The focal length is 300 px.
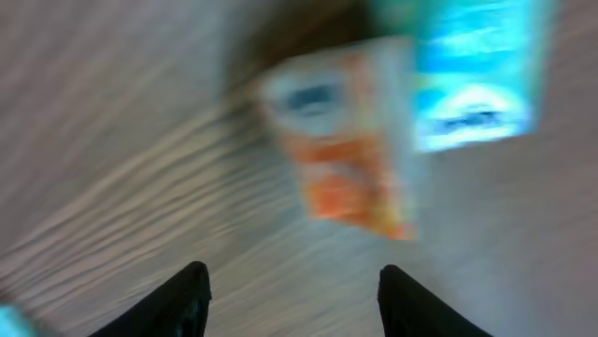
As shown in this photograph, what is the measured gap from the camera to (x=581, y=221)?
0.177m

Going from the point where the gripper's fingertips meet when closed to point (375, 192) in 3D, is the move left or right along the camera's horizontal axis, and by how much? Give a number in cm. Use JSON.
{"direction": "right", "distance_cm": 3.1}

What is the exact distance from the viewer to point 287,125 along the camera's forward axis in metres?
0.116

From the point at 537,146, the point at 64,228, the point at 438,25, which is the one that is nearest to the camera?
the point at 438,25

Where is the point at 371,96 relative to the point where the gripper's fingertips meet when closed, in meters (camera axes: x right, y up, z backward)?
(0.024, 0.057, -0.003)

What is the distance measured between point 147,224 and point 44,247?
0.071m

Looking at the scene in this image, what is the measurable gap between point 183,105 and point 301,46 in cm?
6.0

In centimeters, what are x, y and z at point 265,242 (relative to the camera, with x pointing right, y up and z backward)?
(-1.9, -4.6, -18.5)

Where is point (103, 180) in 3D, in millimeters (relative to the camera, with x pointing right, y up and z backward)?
(-104, -7, -162)

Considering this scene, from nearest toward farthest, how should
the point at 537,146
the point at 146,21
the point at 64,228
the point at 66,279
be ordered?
the point at 146,21, the point at 537,146, the point at 64,228, the point at 66,279

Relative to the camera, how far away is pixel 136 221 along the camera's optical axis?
176 mm

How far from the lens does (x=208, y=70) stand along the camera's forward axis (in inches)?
5.24

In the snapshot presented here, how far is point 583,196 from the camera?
167mm

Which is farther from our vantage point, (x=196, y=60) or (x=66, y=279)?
(x=66, y=279)

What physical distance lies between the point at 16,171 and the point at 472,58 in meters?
0.219

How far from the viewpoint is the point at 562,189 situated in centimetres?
16.5

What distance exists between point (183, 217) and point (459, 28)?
159mm

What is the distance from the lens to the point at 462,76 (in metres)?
0.106

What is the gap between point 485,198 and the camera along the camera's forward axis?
168 millimetres

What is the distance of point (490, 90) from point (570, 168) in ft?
0.307

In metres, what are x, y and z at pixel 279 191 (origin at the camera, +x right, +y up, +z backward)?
(-0.009, -0.013, -0.166)

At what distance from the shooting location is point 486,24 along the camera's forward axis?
9.5cm

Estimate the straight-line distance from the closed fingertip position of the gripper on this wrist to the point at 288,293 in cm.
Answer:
12.5

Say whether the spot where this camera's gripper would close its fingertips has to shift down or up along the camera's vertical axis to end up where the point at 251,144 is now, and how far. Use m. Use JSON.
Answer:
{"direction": "up", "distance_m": 0.046}

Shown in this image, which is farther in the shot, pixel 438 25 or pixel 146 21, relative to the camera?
pixel 146 21

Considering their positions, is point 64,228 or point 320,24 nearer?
point 320,24

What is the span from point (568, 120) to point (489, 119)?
0.211ft
